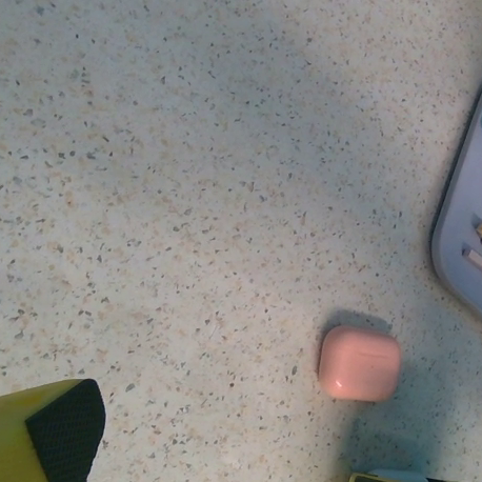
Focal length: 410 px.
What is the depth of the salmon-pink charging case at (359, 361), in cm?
24.8
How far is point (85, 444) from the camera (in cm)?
8.8
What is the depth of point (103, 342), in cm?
19.3
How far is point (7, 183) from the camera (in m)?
0.177
